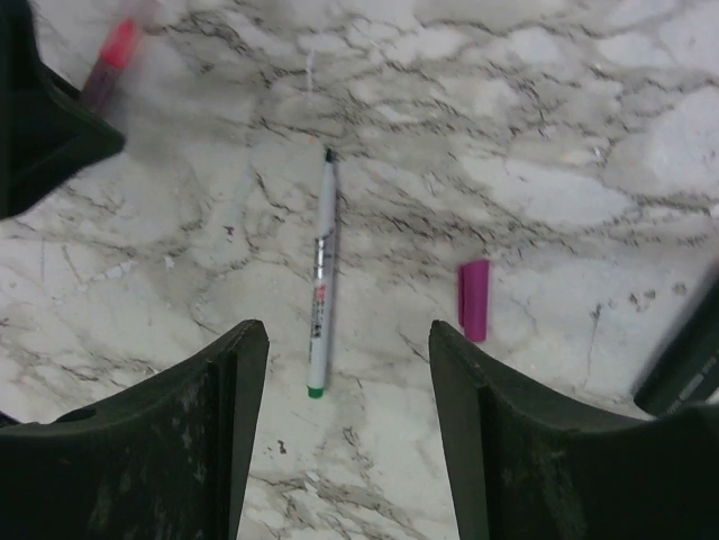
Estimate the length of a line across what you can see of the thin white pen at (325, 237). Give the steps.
Physical span ≈ 13.4 cm
Edges: (316, 397), (331, 149)
Span in the image = √((331 − 316)² + (397 − 149)²) = 248 px
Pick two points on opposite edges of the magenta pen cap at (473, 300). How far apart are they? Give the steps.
Physical span ≈ 1.5 cm
Edges: (457, 300), (488, 300)
Span in the image = 488 − 457 = 31 px
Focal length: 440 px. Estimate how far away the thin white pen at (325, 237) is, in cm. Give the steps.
Distance from the camera = focal length × physical span / span in the image = 440 × 13.4 / 248 = 23.8 cm
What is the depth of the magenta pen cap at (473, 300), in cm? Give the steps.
Distance from the camera = focal length × physical span / span in the image = 440 × 1.5 / 31 = 21.3 cm
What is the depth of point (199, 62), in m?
0.226
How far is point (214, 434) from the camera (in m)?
0.097
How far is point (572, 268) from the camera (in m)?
0.206
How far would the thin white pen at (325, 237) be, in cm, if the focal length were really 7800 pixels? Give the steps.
Distance from the camera = focal length × physical span / span in the image = 7800 × 13.4 / 248 = 421.5 cm
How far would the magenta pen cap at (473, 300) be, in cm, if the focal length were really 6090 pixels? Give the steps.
Distance from the camera = focal length × physical span / span in the image = 6090 × 1.5 / 31 = 294.7 cm
